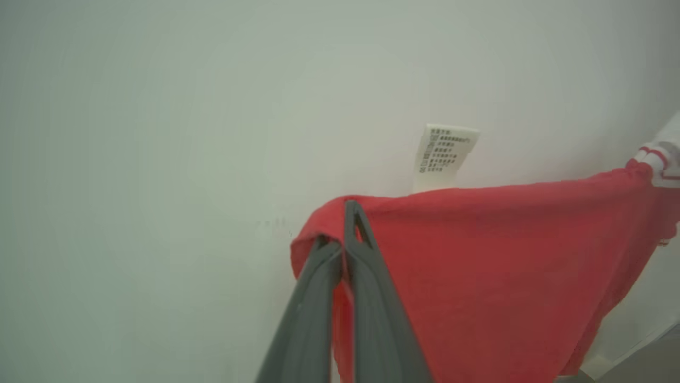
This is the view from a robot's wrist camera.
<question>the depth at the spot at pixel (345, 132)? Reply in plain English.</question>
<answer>From where the picture was taken, the spot at pixel (345, 132) is about 19.0 cm away.</answer>
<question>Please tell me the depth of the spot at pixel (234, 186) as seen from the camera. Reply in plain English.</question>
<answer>The estimated depth of the spot at pixel (234, 186) from the camera is 17.1 cm.</answer>
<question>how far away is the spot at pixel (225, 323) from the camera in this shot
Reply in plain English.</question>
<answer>The spot at pixel (225, 323) is at a depth of 19.0 cm.</answer>
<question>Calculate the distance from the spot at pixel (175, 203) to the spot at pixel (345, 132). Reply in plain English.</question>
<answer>In the real scene, the spot at pixel (175, 203) and the spot at pixel (345, 132) are separated by 12.5 cm, point to point.</answer>
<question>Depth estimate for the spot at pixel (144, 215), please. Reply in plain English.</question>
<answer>Relative to the camera, the spot at pixel (144, 215) sits at a depth of 16.6 cm.</answer>
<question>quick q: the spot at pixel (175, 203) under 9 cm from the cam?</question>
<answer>no</answer>
